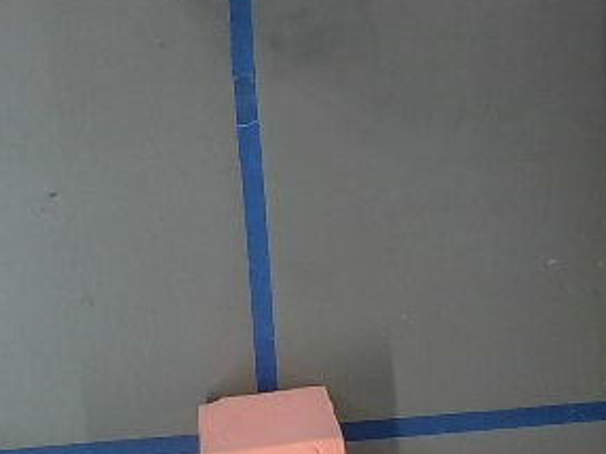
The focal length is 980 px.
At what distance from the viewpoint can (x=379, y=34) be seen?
444 mm

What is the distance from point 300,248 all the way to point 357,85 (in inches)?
3.16

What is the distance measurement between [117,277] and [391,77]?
6.21 inches

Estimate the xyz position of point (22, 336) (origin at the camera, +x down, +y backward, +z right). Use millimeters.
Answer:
(52, -461, -133)

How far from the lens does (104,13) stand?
1.407ft

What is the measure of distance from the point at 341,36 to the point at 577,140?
0.392ft

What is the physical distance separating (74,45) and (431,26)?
161 millimetres

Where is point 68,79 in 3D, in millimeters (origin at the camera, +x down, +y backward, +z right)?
(-67, -434, -106)

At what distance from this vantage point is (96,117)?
1.443 feet

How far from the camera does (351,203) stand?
462mm

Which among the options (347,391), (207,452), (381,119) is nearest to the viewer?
(207,452)

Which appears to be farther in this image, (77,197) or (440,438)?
(440,438)

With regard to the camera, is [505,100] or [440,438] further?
[440,438]

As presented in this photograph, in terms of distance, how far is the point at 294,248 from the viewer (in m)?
0.464

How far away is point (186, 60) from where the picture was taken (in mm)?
438

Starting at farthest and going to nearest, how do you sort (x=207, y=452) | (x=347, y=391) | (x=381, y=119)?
(x=347, y=391) > (x=381, y=119) > (x=207, y=452)

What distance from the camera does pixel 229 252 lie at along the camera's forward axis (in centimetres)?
46.1

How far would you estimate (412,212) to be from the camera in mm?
465

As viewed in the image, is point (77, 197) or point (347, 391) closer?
point (77, 197)

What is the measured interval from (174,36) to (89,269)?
116 mm

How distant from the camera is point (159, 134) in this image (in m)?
0.445

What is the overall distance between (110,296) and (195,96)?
0.339 ft

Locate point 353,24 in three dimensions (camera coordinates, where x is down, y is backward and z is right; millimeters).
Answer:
(-91, -441, 23)
